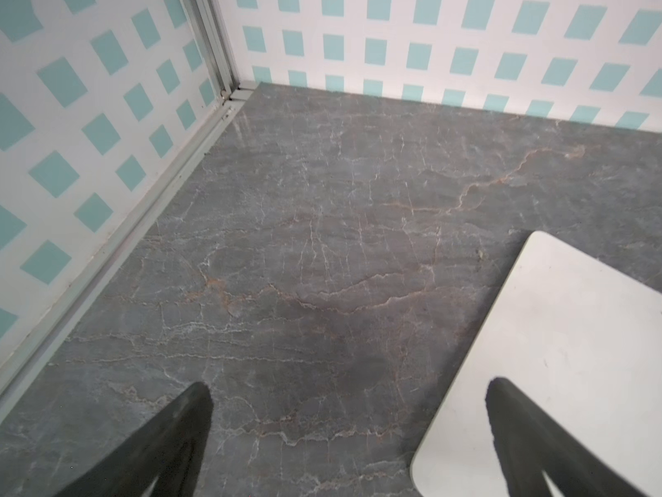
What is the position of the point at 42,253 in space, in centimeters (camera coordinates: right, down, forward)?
(-25.6, 0.4, 26.4)

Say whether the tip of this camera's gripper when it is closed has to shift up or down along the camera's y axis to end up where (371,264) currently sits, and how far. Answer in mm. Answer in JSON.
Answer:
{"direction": "up", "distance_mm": 36}

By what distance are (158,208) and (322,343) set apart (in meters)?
0.21

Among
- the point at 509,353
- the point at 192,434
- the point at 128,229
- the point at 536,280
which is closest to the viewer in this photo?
the point at 192,434

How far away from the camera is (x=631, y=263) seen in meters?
0.23

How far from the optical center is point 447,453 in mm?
167

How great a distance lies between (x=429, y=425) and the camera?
176mm

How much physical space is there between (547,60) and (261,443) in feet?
1.59

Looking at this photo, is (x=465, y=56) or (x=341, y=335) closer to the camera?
(x=341, y=335)

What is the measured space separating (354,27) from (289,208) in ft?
0.85

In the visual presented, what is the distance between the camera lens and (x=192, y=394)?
9.0 centimetres

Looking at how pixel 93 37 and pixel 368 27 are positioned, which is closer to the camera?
pixel 93 37

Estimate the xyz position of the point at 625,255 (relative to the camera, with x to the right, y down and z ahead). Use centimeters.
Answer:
(26.5, 0.6, 23.4)

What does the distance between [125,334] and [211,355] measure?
0.07m

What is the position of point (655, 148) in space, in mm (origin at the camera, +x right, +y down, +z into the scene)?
(390, -112, 306)

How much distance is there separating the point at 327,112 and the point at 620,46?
355mm

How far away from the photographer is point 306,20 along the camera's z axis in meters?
0.37

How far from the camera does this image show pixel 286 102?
1.252 feet

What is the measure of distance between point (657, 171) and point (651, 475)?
30.2cm

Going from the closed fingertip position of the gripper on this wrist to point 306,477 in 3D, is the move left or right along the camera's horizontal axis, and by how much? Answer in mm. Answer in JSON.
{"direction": "left", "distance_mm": 20}

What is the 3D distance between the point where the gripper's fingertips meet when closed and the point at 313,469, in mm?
104

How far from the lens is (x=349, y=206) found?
27.7 centimetres

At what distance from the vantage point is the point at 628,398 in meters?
0.17

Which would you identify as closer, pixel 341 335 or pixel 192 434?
pixel 192 434

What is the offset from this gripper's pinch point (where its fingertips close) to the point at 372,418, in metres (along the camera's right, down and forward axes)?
(0.021, 0.054, 0.083)

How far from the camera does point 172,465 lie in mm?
84

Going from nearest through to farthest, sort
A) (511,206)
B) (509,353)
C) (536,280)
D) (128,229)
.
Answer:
(509,353) → (536,280) → (511,206) → (128,229)
